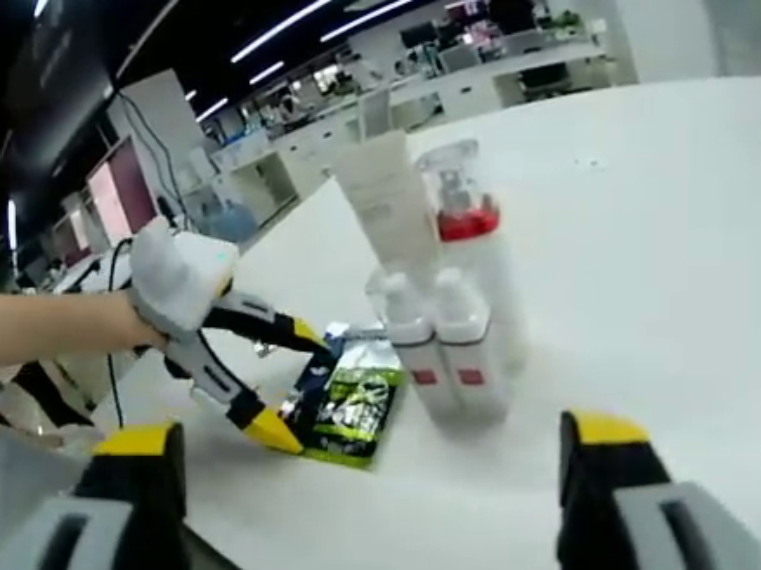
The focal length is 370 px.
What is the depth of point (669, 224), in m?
0.289
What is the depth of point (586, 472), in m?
0.070
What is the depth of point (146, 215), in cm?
68.6
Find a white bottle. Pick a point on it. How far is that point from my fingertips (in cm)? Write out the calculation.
Where the fingertips would meet: at (401, 408), depth ≈ 12.8 cm
White bottle: at (472, 356), depth ≈ 19.2 cm
Ahead = object depth - fingertip depth = 19.2 - 12.8 = 6.4 cm
Right of the fingertips ≈ 4.5 cm
Down from the fingertips ≈ -0.2 cm
Total distance = sqrt(ahead^2 + right^2 + down^2) = sqrt(6.4^2 + 4.5^2 + (-0.2)^2) = 7.8 cm
